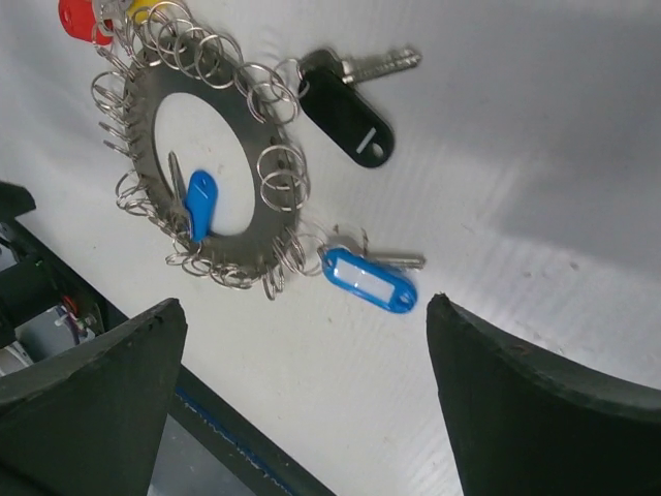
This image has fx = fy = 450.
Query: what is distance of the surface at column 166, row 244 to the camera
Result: 31.6cm
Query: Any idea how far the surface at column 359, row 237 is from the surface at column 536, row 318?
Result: 8.0cm
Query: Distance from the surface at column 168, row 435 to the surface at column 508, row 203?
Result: 51.6cm
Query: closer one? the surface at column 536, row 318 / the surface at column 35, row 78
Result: the surface at column 536, row 318
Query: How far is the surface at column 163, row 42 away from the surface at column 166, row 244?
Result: 14.2cm
